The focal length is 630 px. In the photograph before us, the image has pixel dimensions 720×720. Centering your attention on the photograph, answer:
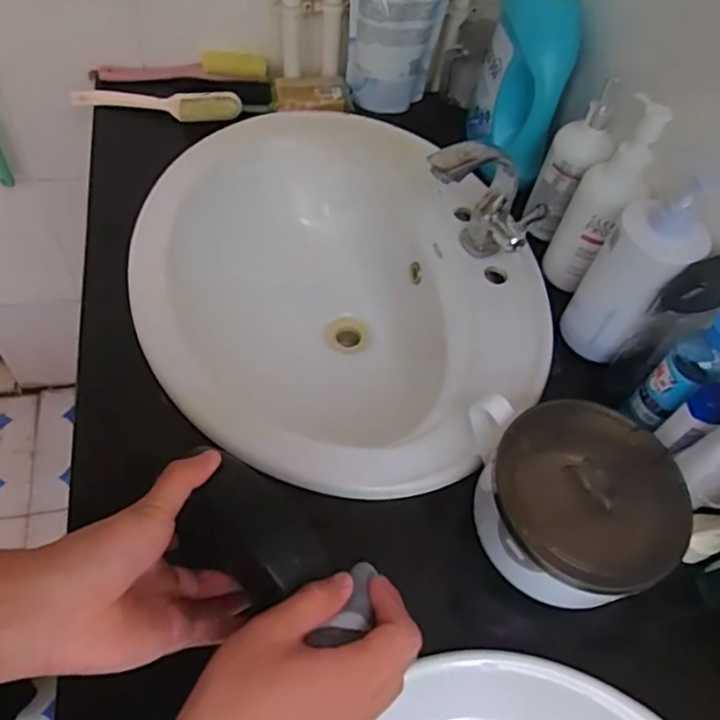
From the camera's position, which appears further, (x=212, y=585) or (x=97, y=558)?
(x=212, y=585)

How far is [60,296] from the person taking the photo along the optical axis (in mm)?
1268

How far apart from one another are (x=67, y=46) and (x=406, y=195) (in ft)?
1.685

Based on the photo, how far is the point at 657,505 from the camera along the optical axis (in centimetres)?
48.6

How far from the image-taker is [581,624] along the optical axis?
0.617 metres

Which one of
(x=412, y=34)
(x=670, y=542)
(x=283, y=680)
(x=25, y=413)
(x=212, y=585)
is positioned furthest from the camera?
(x=25, y=413)

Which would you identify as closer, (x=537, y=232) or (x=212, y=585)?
(x=212, y=585)

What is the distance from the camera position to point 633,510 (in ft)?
1.580

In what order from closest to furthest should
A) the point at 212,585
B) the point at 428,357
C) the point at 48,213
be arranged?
the point at 212,585 → the point at 428,357 → the point at 48,213

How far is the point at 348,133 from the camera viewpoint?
0.836m

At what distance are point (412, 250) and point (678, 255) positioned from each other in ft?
1.003

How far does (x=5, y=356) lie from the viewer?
1384mm

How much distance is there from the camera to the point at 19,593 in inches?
11.71

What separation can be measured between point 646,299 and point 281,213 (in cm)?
42.8

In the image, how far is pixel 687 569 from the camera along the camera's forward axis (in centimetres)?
57.1

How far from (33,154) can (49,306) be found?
38.2cm

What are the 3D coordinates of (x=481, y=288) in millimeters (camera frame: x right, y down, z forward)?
(139, -82, 722)

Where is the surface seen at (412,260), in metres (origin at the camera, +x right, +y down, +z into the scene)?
(0.063, -0.120, 0.761)

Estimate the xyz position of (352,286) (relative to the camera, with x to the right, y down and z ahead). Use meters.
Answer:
(-0.009, -0.091, 0.782)

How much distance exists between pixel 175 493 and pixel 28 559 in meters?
0.079

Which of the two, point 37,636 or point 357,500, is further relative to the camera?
point 357,500

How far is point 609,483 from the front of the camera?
491 millimetres

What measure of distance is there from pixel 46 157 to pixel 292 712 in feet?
3.148
